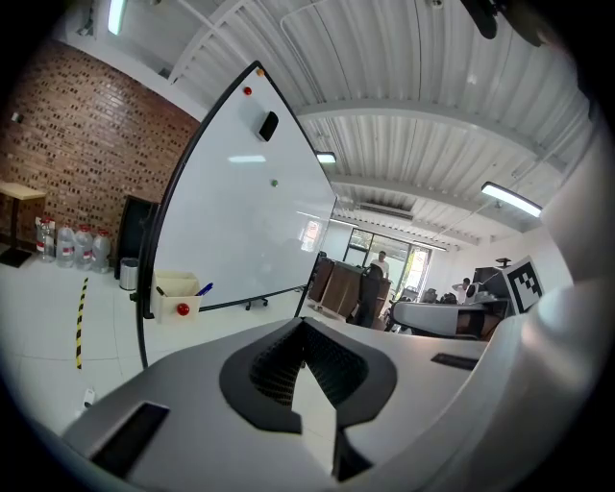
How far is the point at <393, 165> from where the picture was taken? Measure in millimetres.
2127 mm

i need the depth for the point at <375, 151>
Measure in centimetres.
198.3 cm

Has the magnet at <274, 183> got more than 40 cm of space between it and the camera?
Yes

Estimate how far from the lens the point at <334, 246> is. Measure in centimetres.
500.1 cm

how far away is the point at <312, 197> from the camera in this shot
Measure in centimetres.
94.3 cm

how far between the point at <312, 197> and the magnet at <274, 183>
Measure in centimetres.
39.4 cm

